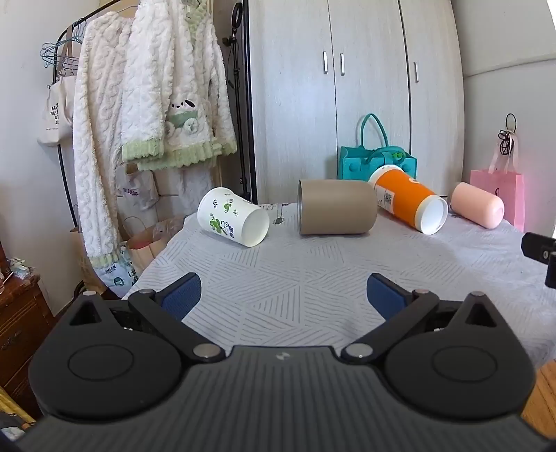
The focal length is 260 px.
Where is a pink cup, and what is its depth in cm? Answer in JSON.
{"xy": [479, 206], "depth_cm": 35.0}
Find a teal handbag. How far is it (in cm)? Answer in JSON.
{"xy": [360, 162], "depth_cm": 86.1}
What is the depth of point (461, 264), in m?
0.26
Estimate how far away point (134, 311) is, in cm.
8.0
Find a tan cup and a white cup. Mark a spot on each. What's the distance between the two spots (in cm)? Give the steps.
Tan cup: pixel (330, 206), depth ≈ 32.7 cm
White cup: pixel (225, 214), depth ≈ 32.6 cm
Gap in the image plane ≈ 13.5 cm
Depth gap = 32.7 - 32.6 = 0.1 cm
Straight-line distance = √(gap in the image plane² + depth gap²) = √(13.5² + 0.1²) = 13.5 cm
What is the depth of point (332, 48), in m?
0.90
